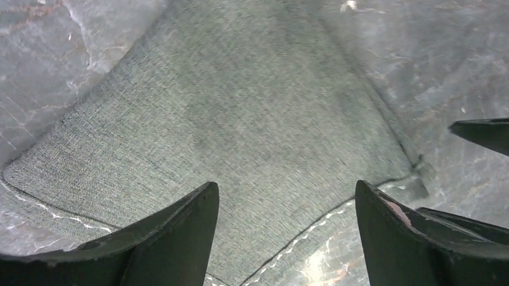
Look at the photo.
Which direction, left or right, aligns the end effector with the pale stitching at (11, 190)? left
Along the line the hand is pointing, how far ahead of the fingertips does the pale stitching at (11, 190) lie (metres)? around 0.032 metres
